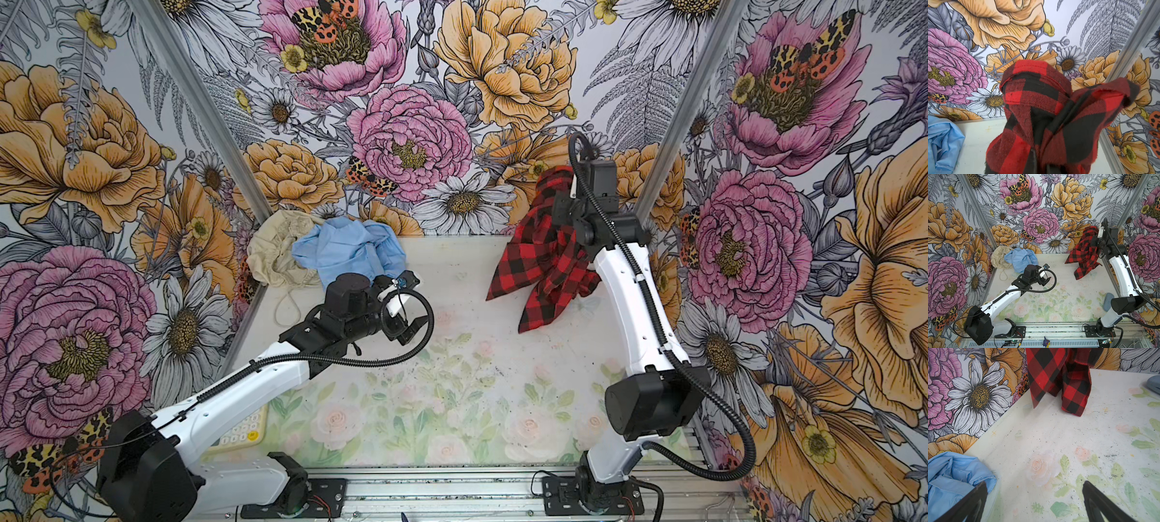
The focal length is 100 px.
The blue garment at pixel (937, 491) sideways from the fingers: how far? Round it. Tell me briefly. It's 28 cm left.
Robot self-check: advance 6 cm in gripper direction; still short of the blue garment at pixel (937, 491)? yep
